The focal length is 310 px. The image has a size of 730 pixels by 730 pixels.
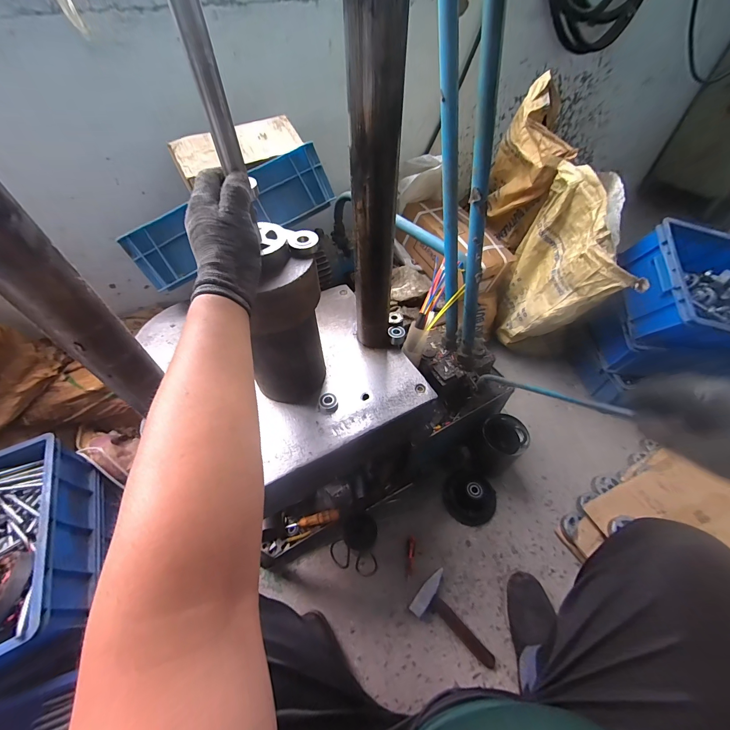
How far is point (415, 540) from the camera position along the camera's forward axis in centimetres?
82.4

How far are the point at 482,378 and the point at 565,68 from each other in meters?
1.358

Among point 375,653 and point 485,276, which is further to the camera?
point 485,276

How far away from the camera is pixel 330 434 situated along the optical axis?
53.4 cm

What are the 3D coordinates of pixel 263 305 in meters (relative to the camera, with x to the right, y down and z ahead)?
(-0.125, -0.074, 0.386)

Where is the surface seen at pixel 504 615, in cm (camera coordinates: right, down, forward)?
(32.9, 59.1, 73.8)

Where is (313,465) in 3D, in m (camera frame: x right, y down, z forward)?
(-0.143, 0.282, 0.880)

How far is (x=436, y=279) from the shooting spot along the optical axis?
0.682 m

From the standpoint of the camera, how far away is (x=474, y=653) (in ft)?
2.271

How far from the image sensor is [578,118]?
141.5cm

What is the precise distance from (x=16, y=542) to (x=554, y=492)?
131.5 cm

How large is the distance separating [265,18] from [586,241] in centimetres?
90.9

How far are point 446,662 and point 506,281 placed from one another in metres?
1.139

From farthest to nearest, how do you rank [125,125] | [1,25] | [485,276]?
[485,276] → [125,125] → [1,25]

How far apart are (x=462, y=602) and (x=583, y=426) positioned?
2.047 ft

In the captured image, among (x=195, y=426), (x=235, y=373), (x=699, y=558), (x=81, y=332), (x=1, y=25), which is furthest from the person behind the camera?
(x=1, y=25)

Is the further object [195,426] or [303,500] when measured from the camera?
[303,500]

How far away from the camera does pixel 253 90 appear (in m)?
0.773

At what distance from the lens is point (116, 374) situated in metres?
0.412

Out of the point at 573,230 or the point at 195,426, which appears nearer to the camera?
the point at 195,426

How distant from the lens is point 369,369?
0.621m

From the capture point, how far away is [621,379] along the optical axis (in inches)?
39.54

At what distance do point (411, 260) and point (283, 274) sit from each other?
83.7 cm
